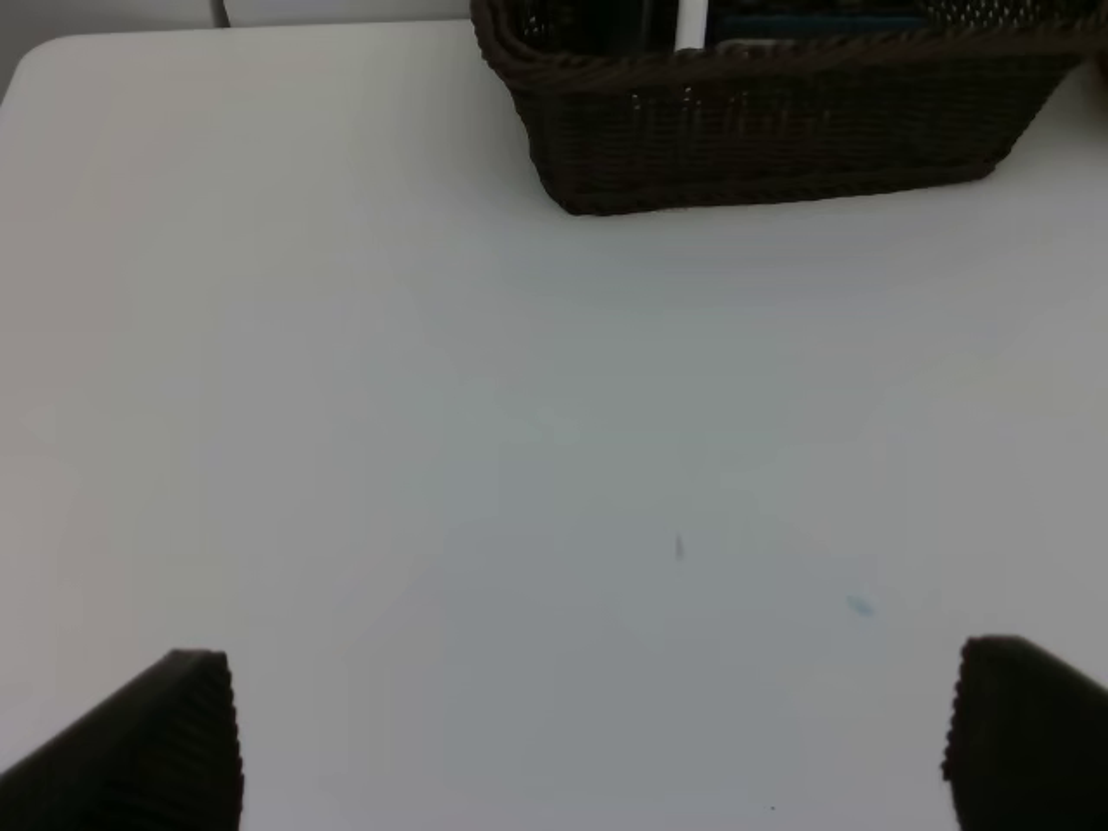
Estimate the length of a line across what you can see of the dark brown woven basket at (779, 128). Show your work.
True size ≈ 24.2 cm
Edge pixels: (516, 107), (1039, 107)
Apparent size = 1039 - 516 = 523 px
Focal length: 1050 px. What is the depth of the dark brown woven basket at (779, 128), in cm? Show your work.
Distance from the camera = focal length × true size / apparent size = 1050 × 24.2 / 523 = 48.6 cm
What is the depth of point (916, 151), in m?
0.509
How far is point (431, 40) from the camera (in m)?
0.610
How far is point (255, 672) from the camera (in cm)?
39.3
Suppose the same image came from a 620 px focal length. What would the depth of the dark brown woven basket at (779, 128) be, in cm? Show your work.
Distance from the camera = focal length × true size / apparent size = 620 × 24.2 / 523 = 28.7 cm
